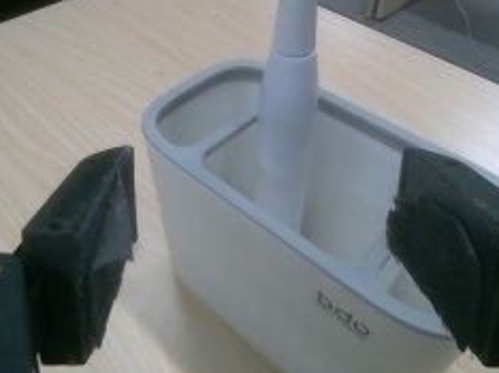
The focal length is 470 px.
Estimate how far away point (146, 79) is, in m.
0.407
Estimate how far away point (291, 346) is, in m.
0.200
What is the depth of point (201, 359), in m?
0.234
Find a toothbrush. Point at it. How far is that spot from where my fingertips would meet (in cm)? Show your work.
Where the fingertips would meet: pixel (259, 173), depth ≈ 11.2 cm
Toothbrush: pixel (288, 101), depth ≈ 17.7 cm
Forward = object depth - fingertip depth = 17.7 - 11.2 = 6.5 cm
Right of the fingertips ≈ 1.6 cm
Down from the fingertips ≈ -2.4 cm
Straight-line distance = √(forward² + right² + down²) = √(6.5² + 1.6² + (-2.4)²) = 7.1 cm
